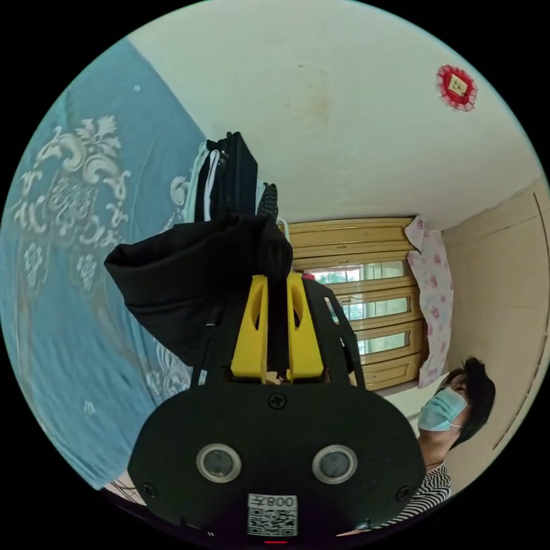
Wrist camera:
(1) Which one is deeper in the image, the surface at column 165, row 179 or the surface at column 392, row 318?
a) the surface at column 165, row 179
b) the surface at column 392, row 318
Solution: b) the surface at column 392, row 318
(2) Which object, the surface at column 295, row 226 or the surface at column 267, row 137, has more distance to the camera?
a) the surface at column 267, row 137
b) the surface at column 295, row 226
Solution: b) the surface at column 295, row 226
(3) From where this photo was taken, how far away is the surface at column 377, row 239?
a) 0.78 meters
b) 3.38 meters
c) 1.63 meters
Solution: c) 1.63 meters
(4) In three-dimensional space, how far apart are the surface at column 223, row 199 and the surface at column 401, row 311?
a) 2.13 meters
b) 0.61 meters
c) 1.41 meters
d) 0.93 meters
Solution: a) 2.13 meters
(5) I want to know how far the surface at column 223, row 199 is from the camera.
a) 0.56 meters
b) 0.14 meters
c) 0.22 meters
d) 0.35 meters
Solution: a) 0.56 meters
